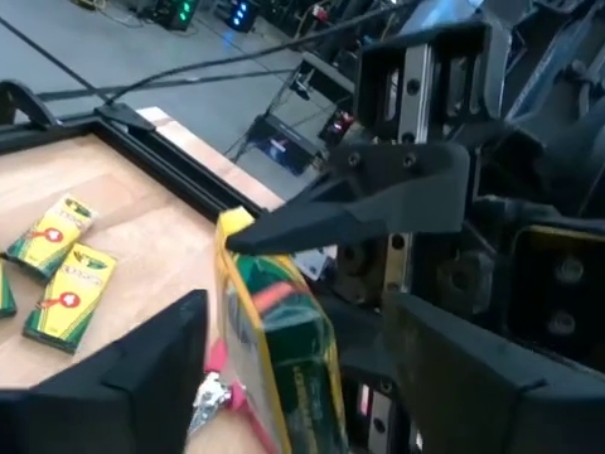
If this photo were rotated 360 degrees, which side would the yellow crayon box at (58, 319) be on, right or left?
Left.
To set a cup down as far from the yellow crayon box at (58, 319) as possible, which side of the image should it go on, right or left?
Right.
